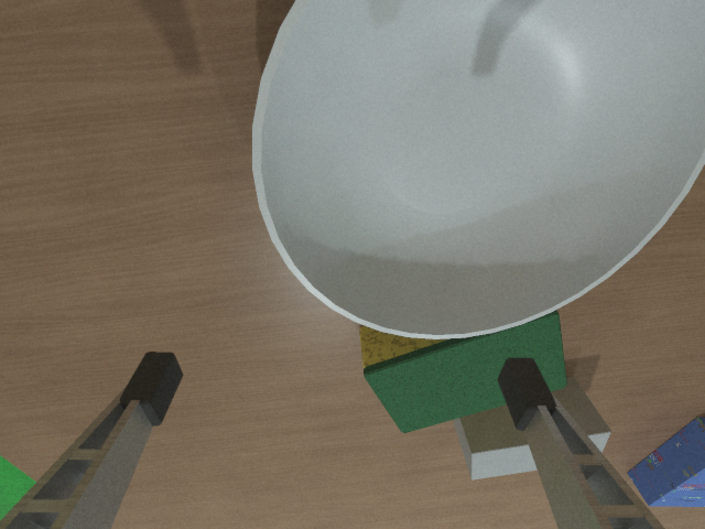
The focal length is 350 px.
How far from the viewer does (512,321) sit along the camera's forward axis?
0.171m

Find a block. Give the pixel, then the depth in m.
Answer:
(509, 445), 0.239 m

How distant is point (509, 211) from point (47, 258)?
242mm

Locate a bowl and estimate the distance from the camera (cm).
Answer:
[474, 151], 16.1 cm

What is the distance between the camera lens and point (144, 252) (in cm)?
18.6

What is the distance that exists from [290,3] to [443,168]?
9.0 centimetres

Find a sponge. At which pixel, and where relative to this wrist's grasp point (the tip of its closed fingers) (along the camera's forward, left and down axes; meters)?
(455, 369), offset (0.092, -0.061, 0.029)

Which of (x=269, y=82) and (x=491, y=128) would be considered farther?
(x=491, y=128)

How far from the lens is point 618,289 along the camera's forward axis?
221mm

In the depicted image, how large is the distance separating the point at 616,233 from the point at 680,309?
136mm

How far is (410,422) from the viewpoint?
22.4cm

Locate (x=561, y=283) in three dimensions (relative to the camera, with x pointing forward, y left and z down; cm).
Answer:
(16.8, -10.0, 0.9)

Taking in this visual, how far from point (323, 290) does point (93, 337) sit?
166 millimetres

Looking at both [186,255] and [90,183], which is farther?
[186,255]

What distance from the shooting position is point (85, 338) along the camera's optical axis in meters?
0.219

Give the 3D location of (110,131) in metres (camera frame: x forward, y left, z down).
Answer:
(0.151, 0.104, -0.057)

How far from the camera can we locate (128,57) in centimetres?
13.6

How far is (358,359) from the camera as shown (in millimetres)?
245

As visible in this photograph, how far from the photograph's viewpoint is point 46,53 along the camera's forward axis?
133 mm

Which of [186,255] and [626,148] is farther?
[186,255]
